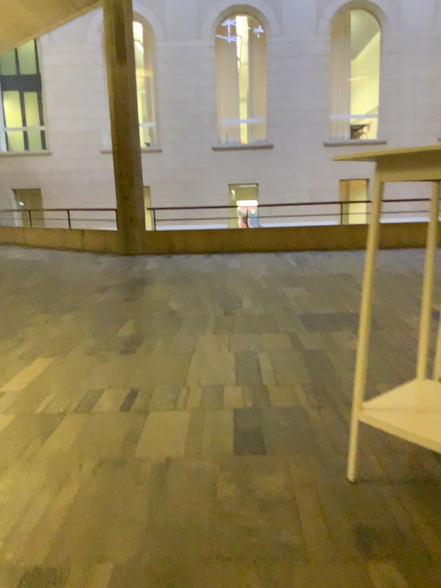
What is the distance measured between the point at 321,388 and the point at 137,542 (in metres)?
1.44

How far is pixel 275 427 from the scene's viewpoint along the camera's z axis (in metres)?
2.27

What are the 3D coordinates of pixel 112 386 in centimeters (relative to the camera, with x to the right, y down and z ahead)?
(-62, 57, 284)

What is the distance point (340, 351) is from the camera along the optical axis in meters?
3.31

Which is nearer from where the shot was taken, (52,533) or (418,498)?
(52,533)

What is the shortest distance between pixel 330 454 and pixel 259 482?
36 cm

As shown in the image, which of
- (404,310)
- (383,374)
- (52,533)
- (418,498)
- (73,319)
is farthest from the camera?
(73,319)

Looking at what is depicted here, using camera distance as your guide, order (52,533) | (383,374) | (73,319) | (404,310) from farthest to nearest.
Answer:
1. (73,319)
2. (404,310)
3. (383,374)
4. (52,533)

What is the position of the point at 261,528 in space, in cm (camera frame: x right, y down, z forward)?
(14, 78, 158)

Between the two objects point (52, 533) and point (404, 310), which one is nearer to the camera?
point (52, 533)

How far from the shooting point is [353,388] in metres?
1.75

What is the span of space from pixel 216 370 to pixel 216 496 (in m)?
1.31

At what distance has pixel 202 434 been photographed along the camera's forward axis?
223 cm

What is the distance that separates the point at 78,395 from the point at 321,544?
166 centimetres

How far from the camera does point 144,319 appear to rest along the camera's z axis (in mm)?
4379

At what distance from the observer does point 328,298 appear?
494cm

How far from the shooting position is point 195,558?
147 cm

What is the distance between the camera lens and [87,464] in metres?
2.00

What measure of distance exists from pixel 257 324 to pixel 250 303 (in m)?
0.79

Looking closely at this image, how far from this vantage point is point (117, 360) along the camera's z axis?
328 cm

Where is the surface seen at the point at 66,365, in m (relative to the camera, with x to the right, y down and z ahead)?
(-1.01, 0.51, 3.23)

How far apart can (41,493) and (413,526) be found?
1312mm

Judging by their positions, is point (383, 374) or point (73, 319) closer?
point (383, 374)
